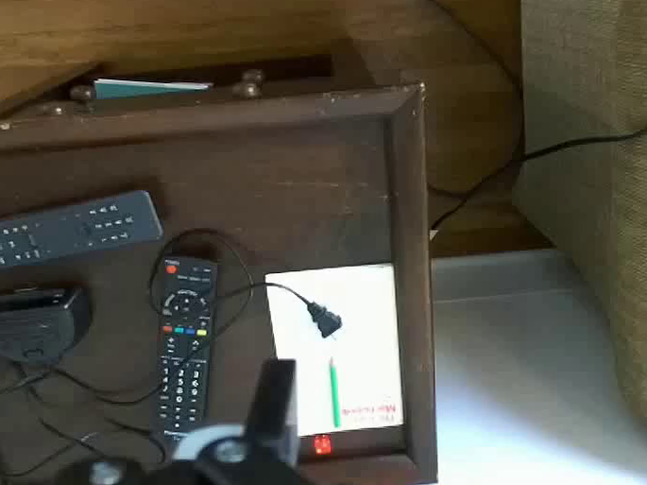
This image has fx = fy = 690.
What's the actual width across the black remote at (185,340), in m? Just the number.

0.046

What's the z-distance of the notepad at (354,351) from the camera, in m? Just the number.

0.703

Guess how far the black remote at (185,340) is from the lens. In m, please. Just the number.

0.670

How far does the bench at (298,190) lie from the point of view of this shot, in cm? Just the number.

63.4

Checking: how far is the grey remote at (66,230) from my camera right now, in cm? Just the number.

61.8

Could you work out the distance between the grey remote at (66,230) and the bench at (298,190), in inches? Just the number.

8.3

